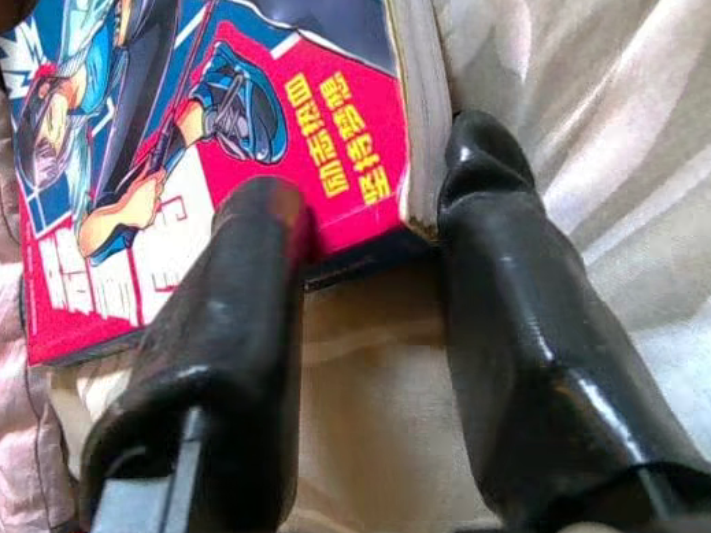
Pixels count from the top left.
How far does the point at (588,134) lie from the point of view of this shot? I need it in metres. 0.083
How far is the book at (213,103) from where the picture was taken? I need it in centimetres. 12.4
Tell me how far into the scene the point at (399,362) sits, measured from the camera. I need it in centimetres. 9.6
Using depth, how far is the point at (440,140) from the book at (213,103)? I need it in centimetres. 6.1
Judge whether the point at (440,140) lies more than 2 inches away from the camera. yes
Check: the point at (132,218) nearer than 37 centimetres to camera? yes
